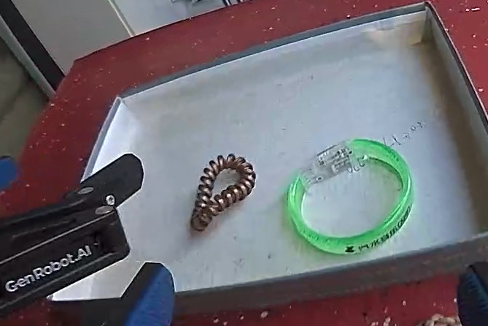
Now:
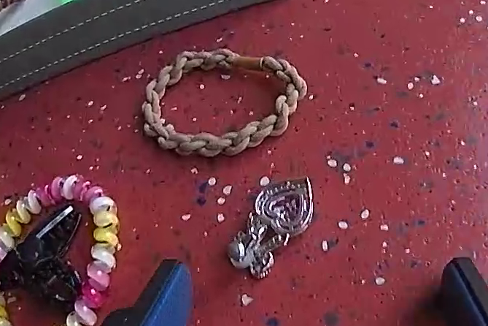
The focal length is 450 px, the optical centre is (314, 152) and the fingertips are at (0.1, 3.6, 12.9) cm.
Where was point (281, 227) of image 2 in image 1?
out of view
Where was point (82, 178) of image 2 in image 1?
out of view
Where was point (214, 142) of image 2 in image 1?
out of view
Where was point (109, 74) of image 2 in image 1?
[357, 316]
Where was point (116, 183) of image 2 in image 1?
out of view
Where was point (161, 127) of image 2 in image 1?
out of view
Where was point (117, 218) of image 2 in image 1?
out of view
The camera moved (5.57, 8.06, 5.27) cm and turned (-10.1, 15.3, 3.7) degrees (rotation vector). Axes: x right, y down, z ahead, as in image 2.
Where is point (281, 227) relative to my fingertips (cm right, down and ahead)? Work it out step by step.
In image 1: out of view, so can't triangulate
Estimated depth ≈ 13.4 cm
Right of the camera = (x - centre x) * depth / focal length = (281 - 314) * 13.4 / 450 = -1.0 cm
Down from the camera = (y - centre y) * depth / focal length = (227 - 152) * 13.4 / 450 = 2.2 cm
From the fingertips = (right, down, depth) - fingertips = (-1.0, 2.2, 13.4) - (0.1, 3.6, 12.9) = (-1.1, -1.4, 0.5) cm
If I closed now, would that point be between the fingertips? maybe
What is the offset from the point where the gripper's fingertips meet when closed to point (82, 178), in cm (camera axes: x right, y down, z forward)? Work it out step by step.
In image 1: out of view, so can't triangulate
Estimated depth ≈ 15.0 cm
Right of the camera ≈ -8.5 cm
Down from the camera ≈ 1.0 cm
From the fingertips = (right, down, depth) - fingertips = (-8.5, 1.0, 15.0) - (0.1, 3.6, 12.9) = (-8.6, -2.6, 2.1) cm
If I closed now, would that point be between the fingertips? no
